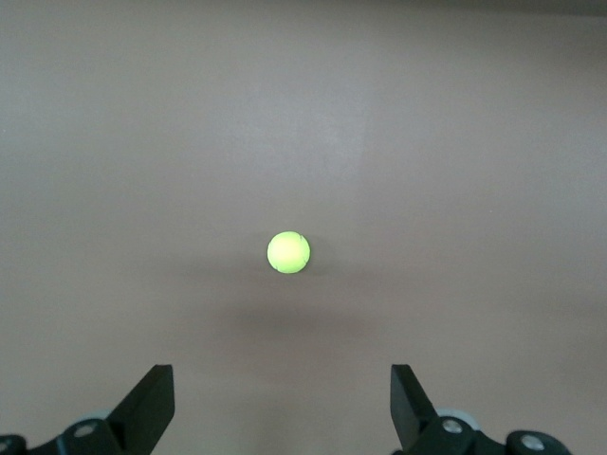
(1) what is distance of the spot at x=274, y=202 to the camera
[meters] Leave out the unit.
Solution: 0.583
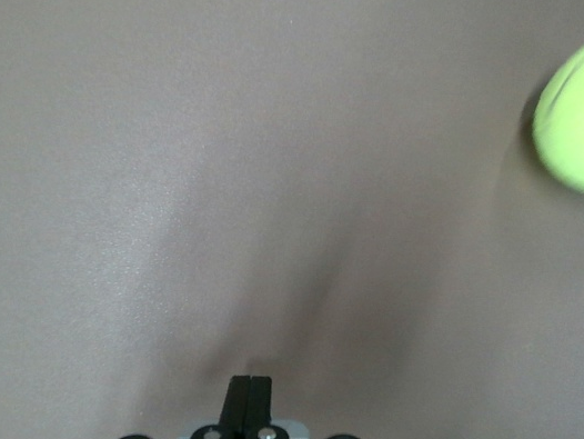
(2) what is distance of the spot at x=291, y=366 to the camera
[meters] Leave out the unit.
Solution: 0.170
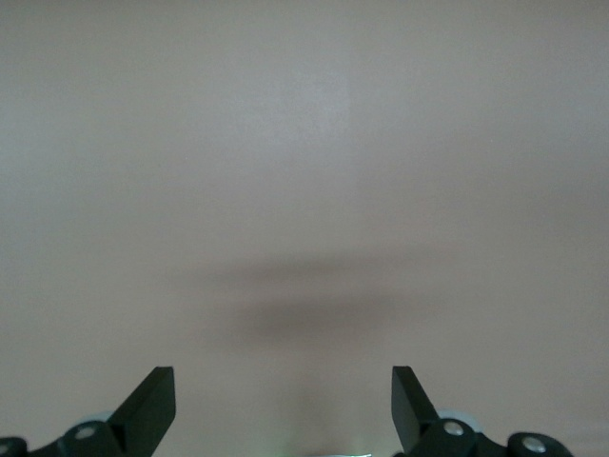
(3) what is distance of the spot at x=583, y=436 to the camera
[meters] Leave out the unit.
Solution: 0.650
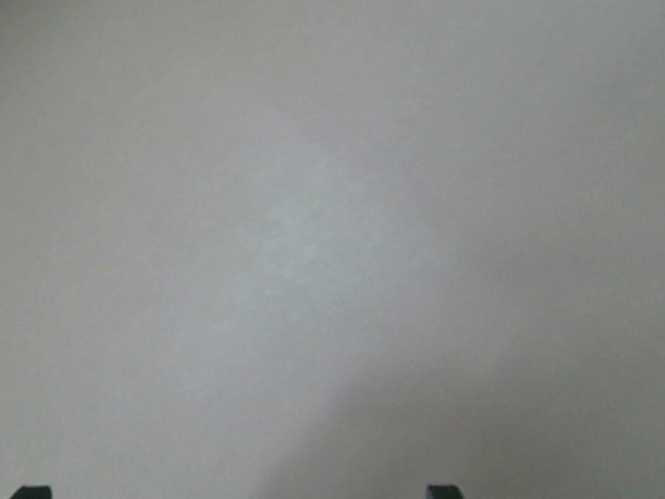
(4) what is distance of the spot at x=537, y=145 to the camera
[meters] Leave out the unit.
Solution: 0.349
